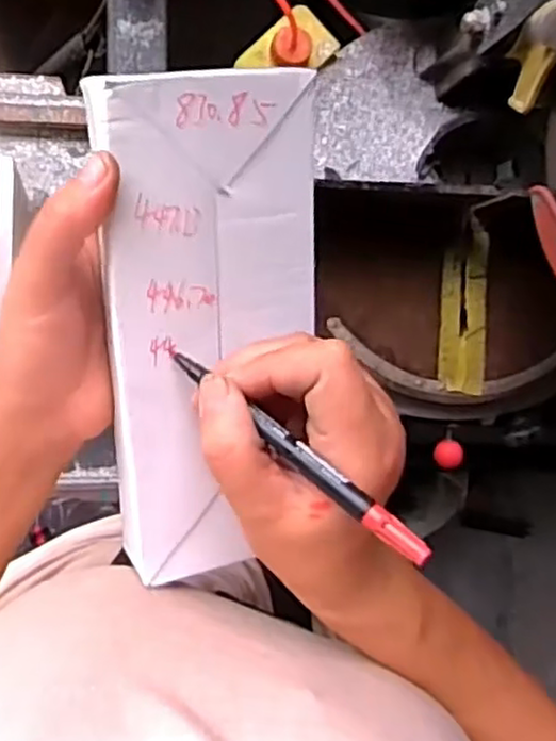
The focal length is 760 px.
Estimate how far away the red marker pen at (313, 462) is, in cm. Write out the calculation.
Opposite edges: (171, 355), (428, 559)
True span across the line of sight ≈ 12.7 cm
Apparent span = √((428 − 171)² + (559 − 355)²) = 328 px
Distance from the camera = focal length × true span / apparent span = 760 × 12.7 / 328 = 29.4 cm
